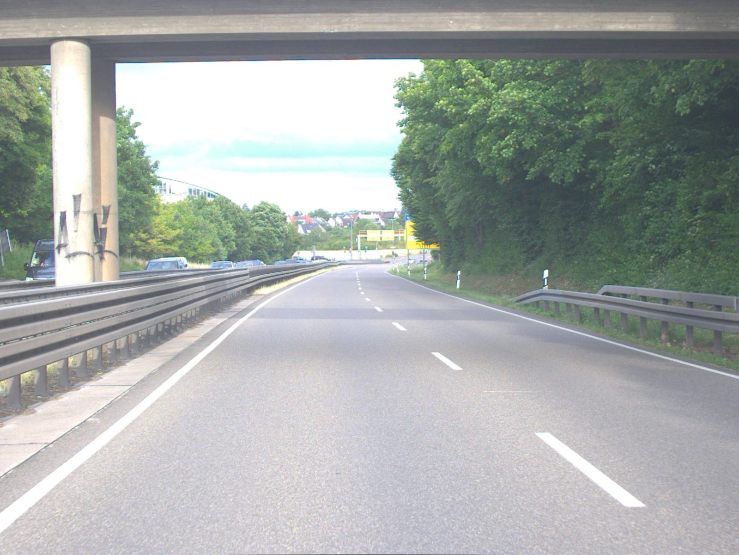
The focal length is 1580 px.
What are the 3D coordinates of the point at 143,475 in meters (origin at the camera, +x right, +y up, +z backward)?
(-1.55, -1.35, -10.82)

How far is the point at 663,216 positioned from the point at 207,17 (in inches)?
1221

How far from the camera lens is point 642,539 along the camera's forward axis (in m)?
8.50

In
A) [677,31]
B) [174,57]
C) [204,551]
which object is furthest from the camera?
[174,57]

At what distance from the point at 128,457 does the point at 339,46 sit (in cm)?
1538

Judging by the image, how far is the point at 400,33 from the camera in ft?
77.5

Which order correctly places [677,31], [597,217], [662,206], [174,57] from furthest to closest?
[597,217] > [662,206] > [174,57] > [677,31]

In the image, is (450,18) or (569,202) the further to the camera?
(569,202)

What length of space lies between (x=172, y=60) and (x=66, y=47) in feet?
10.4

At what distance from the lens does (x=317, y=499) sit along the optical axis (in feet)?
32.2

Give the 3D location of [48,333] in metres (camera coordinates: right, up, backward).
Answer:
(-3.06, -0.53, -15.08)

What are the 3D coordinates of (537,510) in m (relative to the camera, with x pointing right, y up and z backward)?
(1.00, -1.37, -9.40)

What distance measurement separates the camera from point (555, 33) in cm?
2366

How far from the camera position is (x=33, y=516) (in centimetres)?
916

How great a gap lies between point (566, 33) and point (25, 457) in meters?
14.0

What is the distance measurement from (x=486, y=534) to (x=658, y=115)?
109 ft

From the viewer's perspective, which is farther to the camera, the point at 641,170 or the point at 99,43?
the point at 641,170

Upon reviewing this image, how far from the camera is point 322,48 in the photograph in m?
26.3

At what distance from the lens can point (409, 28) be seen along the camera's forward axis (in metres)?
23.4

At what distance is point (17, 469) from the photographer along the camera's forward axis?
11221 millimetres

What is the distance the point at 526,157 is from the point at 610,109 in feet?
45.1

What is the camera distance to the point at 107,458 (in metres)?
11.8

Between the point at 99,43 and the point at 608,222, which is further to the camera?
the point at 608,222
